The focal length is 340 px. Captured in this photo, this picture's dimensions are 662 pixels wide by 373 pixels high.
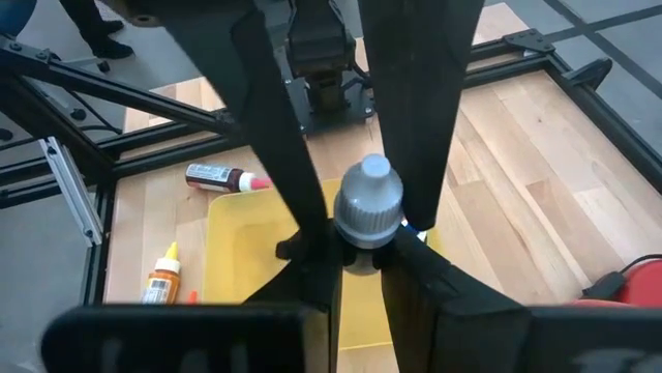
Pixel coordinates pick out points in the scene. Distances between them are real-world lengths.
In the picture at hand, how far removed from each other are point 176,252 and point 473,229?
14.85 inches

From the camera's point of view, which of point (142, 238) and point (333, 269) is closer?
point (333, 269)

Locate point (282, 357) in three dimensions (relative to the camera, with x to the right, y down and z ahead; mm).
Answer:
(-5, 18, 36)

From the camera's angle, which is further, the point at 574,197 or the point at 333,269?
the point at 574,197

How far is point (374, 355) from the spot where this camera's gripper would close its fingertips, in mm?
298

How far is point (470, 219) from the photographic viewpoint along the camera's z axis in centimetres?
42.8

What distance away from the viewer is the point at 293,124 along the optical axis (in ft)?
0.233

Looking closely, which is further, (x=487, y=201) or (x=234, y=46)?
(x=487, y=201)

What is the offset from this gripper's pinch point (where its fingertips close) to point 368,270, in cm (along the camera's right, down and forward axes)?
(0.1, 0.7, -0.9)

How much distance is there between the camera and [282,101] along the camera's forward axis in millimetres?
69

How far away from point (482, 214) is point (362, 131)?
210 mm

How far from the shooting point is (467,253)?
40.5cm

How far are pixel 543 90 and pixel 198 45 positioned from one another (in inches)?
23.81

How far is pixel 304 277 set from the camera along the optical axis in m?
0.068

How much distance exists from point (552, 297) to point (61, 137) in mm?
627

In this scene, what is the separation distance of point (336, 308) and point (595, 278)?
427 mm

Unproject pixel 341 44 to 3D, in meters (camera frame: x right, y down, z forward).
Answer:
(0.015, -0.169, 0.403)

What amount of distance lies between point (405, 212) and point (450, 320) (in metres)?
0.035

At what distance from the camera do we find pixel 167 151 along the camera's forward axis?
0.519 m

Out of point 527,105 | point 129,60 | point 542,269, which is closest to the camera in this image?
point 542,269

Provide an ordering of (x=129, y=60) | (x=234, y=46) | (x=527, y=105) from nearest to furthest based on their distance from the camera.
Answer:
(x=234, y=46) → (x=527, y=105) → (x=129, y=60)

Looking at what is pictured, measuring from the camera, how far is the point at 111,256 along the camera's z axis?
0.456 m

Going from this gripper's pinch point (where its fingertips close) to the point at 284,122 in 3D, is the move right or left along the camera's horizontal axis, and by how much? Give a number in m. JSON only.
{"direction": "left", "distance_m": 0.020}

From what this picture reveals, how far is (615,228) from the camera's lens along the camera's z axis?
0.402 metres

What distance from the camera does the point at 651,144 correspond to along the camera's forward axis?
1.446ft

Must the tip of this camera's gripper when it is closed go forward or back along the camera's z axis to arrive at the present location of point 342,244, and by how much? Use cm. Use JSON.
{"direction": "back", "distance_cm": 1.8}

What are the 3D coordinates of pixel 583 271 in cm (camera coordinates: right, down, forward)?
(29.0, 9.9, 37.9)
